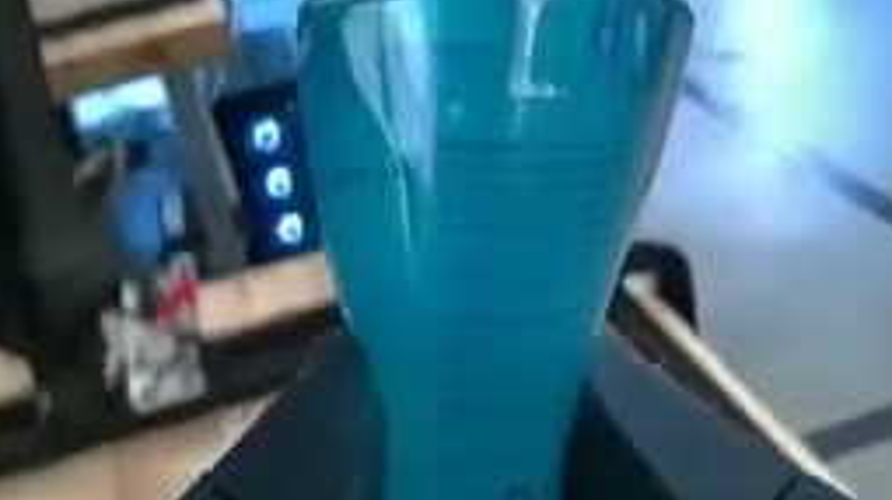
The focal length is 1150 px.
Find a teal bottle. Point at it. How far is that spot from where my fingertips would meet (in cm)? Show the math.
Where the fingertips would meet: at (485, 393), depth ≈ 10.9 cm
Teal bottle: at (494, 36), depth ≈ 8.5 cm
Ahead = object depth − fingertip depth = 8.5 − 10.9 = -2.4 cm
Right of the fingertips ≈ -0.2 cm
Down from the fingertips ≈ -3.1 cm
Straight-line distance = √(ahead² + right² + down²) = √((-2.4)² + (-0.2)² + (-3.1)²) = 3.9 cm
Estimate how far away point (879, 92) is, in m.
2.882
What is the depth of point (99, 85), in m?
1.627
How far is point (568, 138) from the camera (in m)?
0.088
